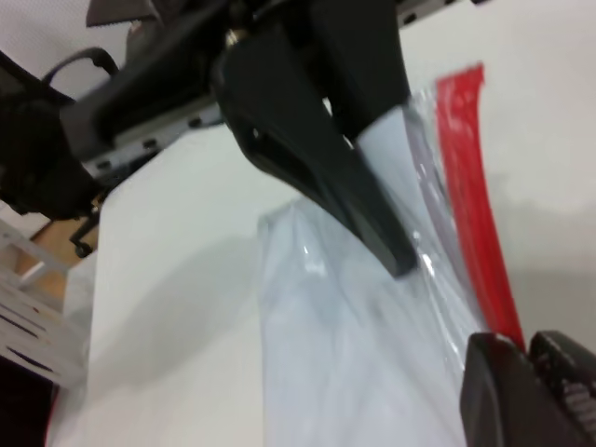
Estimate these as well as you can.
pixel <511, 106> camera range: 32 cm
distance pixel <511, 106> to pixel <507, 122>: 1 cm
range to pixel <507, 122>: 32 cm
